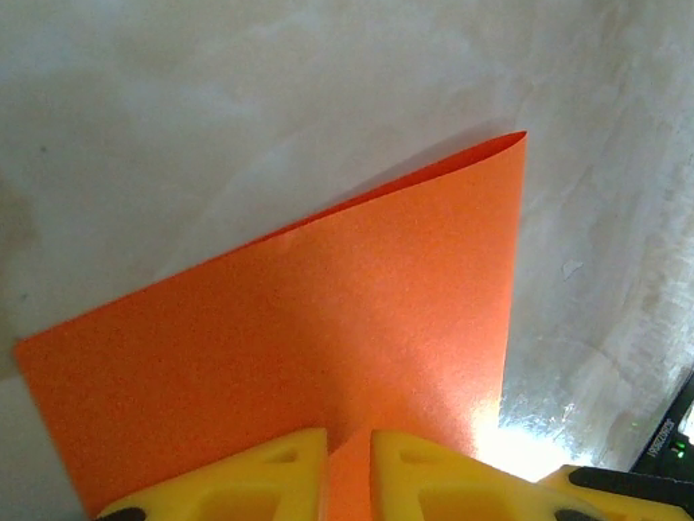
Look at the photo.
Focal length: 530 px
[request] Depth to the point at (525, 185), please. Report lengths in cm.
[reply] 12.3 cm
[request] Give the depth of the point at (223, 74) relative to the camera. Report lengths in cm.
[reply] 6.1 cm
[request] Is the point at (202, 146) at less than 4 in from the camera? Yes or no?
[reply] Yes
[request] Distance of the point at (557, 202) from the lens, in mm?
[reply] 139 mm
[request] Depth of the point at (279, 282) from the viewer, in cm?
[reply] 7.5 cm
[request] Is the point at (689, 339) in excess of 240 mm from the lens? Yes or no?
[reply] Yes
